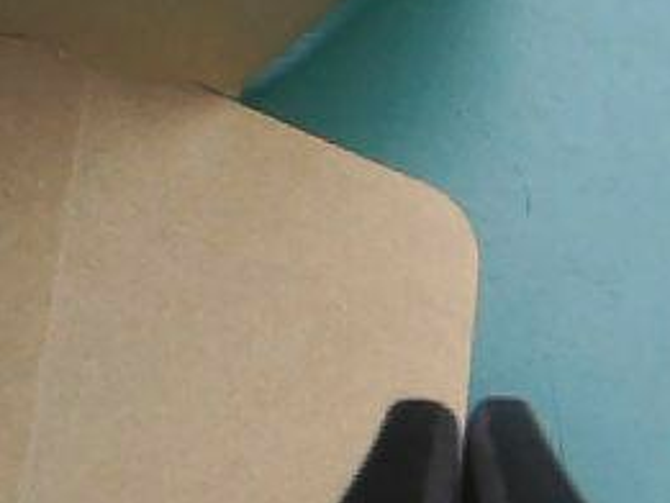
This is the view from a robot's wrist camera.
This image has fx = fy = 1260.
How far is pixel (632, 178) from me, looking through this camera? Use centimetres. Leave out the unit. 30
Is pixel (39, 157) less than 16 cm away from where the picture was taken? nope
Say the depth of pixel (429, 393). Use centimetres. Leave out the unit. 29
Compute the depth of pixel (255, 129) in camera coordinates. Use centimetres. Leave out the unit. 30
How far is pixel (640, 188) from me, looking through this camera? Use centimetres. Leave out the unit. 30
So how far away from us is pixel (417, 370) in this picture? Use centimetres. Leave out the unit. 29
